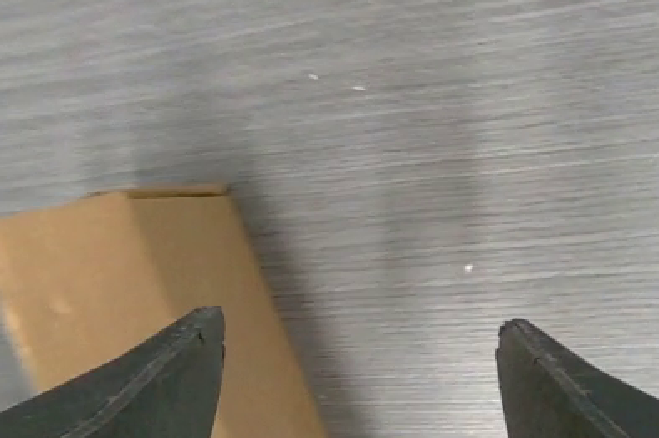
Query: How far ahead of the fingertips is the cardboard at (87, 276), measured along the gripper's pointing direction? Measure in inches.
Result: 1.6 inches.
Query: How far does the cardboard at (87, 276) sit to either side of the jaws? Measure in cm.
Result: Left: 8.5 centimeters.
